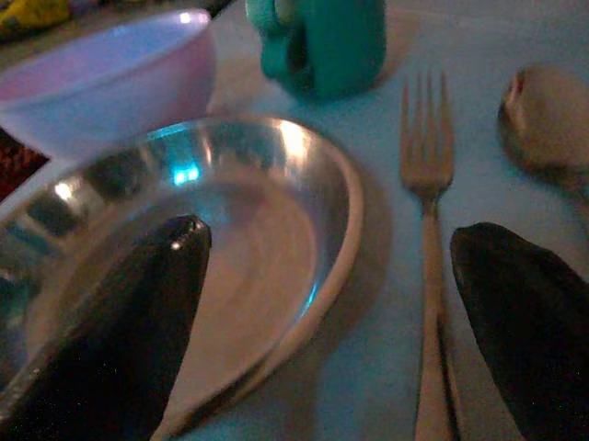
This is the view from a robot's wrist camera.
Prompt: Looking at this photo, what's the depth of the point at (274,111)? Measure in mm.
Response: 251

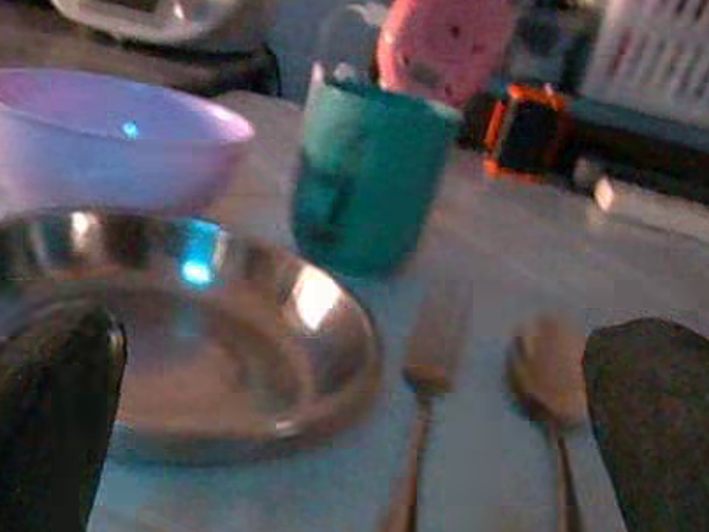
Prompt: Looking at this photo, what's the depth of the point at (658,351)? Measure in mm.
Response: 92

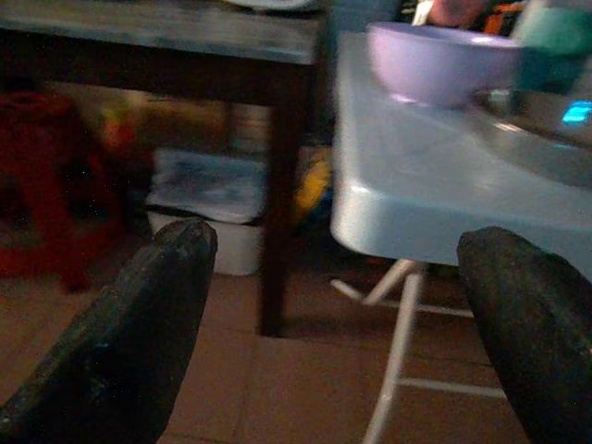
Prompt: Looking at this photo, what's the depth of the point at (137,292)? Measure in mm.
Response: 65

